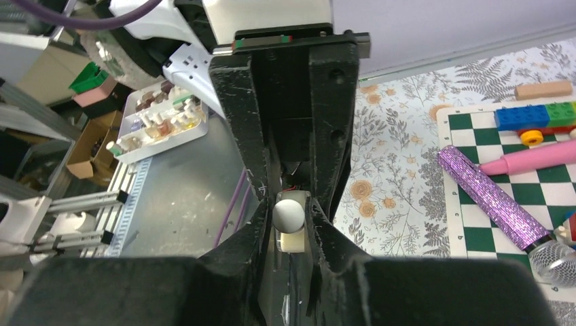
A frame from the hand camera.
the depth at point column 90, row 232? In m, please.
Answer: 0.688 m
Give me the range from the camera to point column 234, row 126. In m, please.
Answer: 0.155 m
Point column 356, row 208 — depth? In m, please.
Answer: 0.521 m
